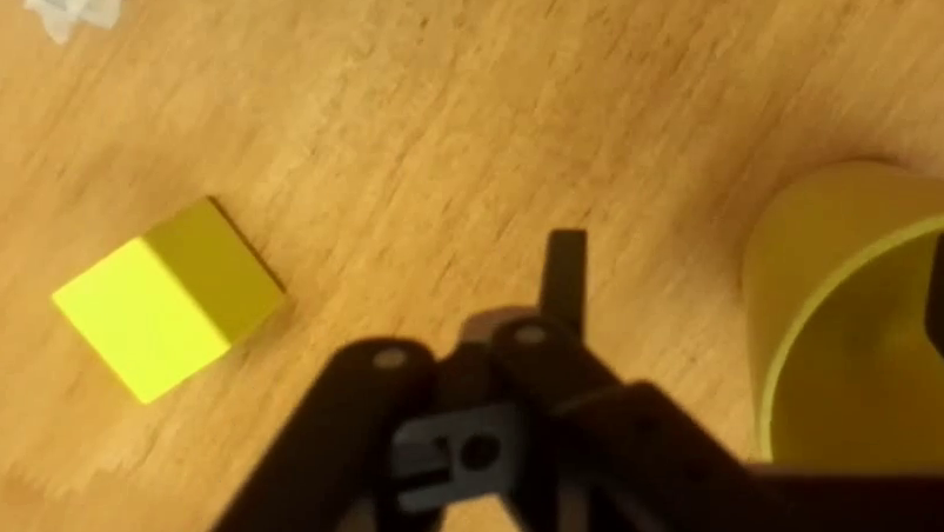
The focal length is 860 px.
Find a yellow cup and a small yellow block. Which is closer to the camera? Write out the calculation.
Yellow cup: pixel (822, 230), depth ~ 16.8 cm
Small yellow block: pixel (167, 300), depth ~ 20.1 cm
Comparison: 16.8 < 20.1
Closer to the camera: yellow cup
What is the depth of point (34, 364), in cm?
23.7
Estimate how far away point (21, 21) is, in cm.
21.4
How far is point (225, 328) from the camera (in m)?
0.20
